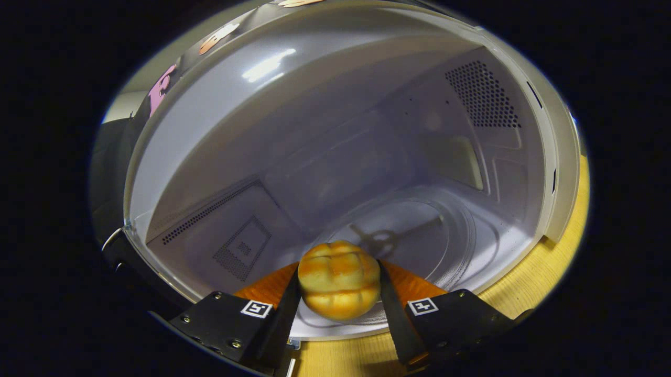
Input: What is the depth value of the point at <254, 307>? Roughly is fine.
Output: 6 cm.
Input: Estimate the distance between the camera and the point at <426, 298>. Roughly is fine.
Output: 7 cm.
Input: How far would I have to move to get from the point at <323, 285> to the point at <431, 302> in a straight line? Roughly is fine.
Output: 7 cm.
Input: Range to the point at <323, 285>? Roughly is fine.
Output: 10 cm.
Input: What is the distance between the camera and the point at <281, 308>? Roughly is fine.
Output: 7 cm.
